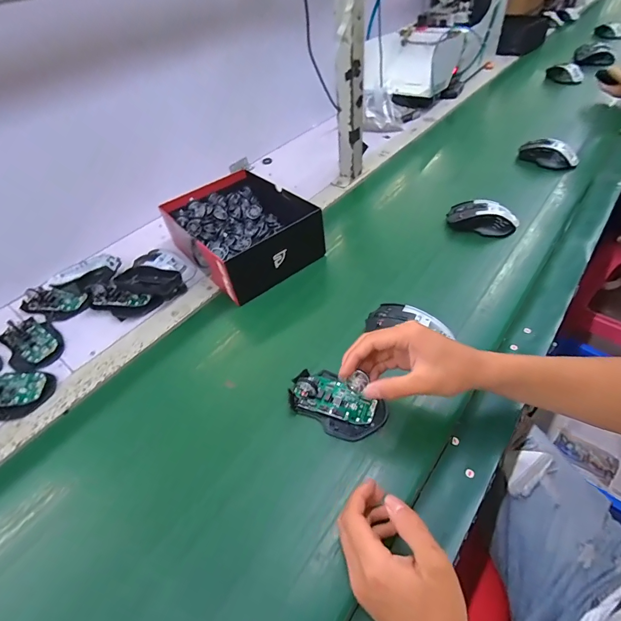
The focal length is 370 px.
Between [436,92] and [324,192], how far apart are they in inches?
21.39

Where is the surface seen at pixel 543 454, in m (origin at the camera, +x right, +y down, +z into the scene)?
(0.327, 0.202, 0.512)

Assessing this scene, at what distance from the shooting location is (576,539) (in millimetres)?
446

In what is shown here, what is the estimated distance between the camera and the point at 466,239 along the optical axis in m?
0.66

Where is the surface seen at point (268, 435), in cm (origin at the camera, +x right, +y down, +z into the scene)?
(-5.9, 17.4, 51.0)

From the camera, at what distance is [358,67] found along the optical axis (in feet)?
2.17

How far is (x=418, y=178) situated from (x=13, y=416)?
0.84m

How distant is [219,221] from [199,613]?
57.4cm

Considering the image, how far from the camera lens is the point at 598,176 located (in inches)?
28.97

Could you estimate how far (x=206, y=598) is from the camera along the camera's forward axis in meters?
0.35

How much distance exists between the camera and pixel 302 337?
637mm

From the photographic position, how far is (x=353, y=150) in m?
0.76

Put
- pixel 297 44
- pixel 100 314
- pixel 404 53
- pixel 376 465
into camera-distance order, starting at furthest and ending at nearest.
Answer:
pixel 404 53, pixel 297 44, pixel 100 314, pixel 376 465

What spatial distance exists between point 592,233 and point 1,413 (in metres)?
0.91

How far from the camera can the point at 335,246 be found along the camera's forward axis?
0.73m

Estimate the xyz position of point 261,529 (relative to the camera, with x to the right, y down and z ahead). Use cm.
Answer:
(-5.4, 24.4, 40.7)

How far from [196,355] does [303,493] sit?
0.24 m

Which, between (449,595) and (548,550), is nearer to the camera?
(449,595)

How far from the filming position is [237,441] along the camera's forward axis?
48.9 cm

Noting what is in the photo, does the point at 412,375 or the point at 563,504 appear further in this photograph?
the point at 563,504

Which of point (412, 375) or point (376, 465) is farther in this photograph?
point (376, 465)

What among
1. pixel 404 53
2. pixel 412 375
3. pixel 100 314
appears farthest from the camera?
pixel 404 53

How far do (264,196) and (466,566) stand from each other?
68.6 cm
